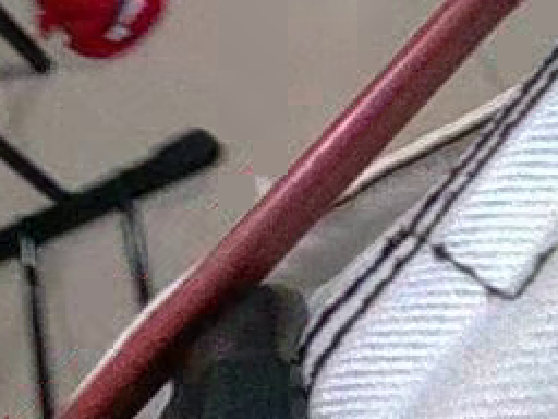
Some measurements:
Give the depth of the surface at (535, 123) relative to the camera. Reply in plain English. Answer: Roughly 84 mm.
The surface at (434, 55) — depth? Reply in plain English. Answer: That's 115 mm.
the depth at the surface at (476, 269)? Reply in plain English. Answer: Approximately 75 mm.
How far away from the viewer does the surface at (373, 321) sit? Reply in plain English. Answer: The camera is 81 mm from the surface at (373, 321).
